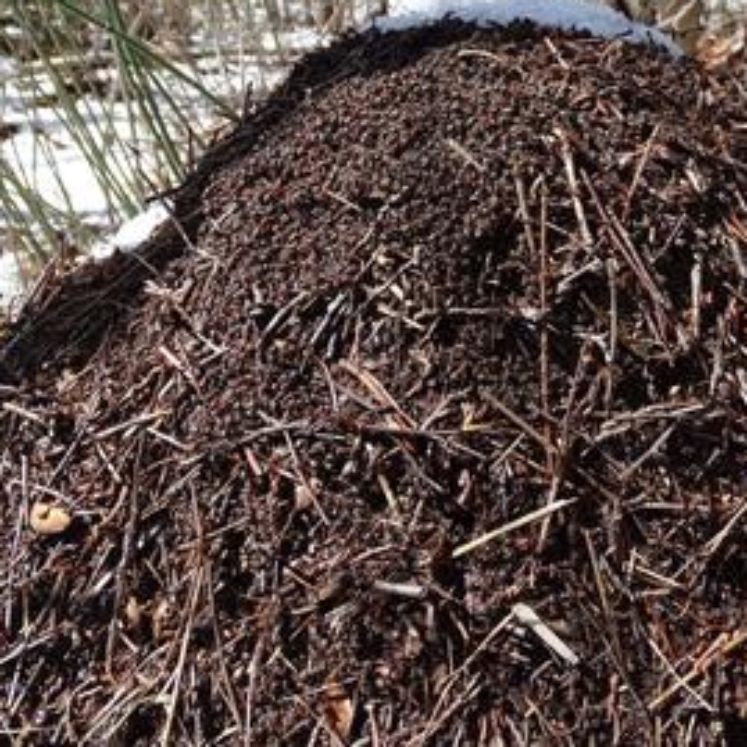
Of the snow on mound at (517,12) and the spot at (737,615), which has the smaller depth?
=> The spot at (737,615)
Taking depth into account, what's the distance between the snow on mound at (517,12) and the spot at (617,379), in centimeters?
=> 45.3 centimeters
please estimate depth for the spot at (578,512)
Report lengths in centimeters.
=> 99.1 centimeters
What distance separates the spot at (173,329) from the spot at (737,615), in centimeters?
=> 54.8 centimeters
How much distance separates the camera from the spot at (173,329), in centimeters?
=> 111.5 centimeters
